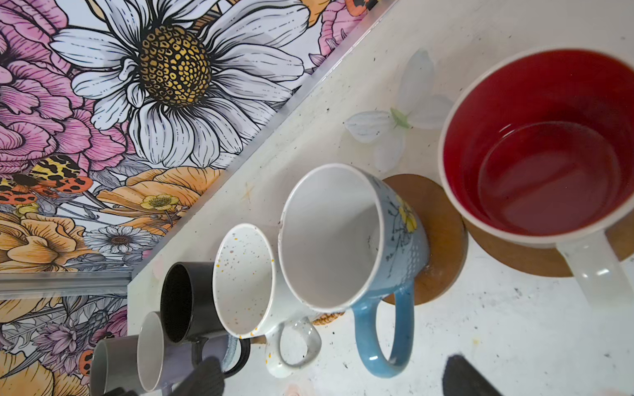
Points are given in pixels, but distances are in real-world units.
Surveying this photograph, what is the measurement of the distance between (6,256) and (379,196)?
772 mm

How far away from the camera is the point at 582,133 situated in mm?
161

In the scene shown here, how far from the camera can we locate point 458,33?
0.250m

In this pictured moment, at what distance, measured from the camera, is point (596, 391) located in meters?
0.151

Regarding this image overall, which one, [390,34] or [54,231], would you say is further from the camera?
[54,231]

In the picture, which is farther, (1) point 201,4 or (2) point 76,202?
(2) point 76,202

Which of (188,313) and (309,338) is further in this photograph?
(188,313)

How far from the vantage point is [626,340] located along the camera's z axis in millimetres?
147

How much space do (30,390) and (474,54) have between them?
92.7 centimetres

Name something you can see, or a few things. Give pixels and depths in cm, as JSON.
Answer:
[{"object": "red-lined white mug", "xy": [555, 143], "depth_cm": 17.0}, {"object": "dark brown coaster", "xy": [524, 259], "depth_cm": 18.1}]

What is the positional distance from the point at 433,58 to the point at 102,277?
86.8cm

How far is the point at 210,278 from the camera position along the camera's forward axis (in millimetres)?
308

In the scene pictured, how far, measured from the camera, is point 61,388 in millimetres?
609

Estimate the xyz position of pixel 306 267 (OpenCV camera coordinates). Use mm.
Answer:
(-6, 46, 192)

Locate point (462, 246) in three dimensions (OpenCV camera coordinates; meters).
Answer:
(0.114, 0.036, 0.207)

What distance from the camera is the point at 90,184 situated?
0.472 m

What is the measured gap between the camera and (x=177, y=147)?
0.453 metres
